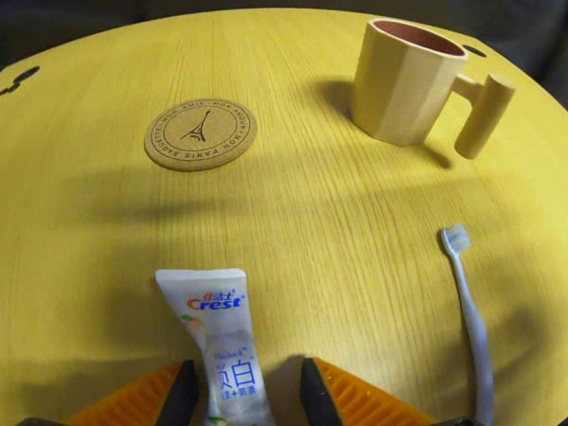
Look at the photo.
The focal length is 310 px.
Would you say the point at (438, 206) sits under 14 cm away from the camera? no
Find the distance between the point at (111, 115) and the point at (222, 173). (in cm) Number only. 14.4
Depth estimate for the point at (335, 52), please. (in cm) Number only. 33.3
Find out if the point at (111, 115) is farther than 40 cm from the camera no
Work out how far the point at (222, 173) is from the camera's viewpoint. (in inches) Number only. 8.0
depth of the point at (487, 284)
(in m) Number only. 0.167
